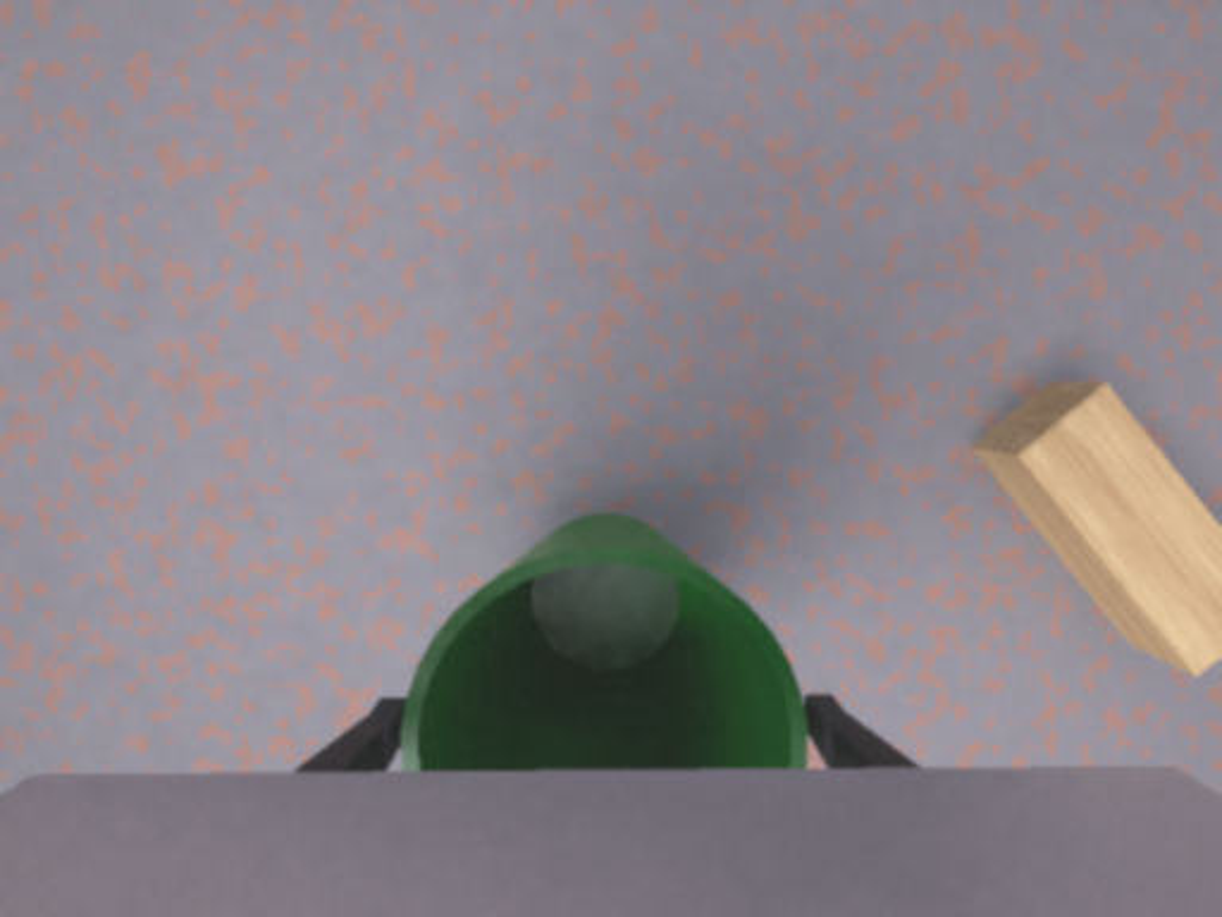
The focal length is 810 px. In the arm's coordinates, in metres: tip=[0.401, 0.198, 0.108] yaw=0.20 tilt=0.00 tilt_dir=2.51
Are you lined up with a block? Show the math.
Block: pixel (1115, 517)
Going straight down, the gripper lands at: (607, 596)
Gap right in the image ~ 0.140 m
Gap up in the image ~ 0.029 m
Image right, in the arm's axes = (cos(yaw), sin(yaw)) = (cos(0.20), sin(0.20)) = (0.980, 0.199)
Image up, in the arm's axes = (-sin(yaw), cos(yaw)) = (-0.199, 0.980)
Move = gap right * image right + gap up * image up = 0.140 * (0.980, 0.199) + 0.029 * (-0.199, 0.980) = (0.131, 0.056) m
Goal = tip + move = (0.401, 0.198) + (0.131, 0.056) = (0.532, 0.254) m
Length of the move = sqrt(0.131**2 + 0.056**2) = 0.142 m
Lined up (within 0.02 m)? 0.142 >= 0.02, so no
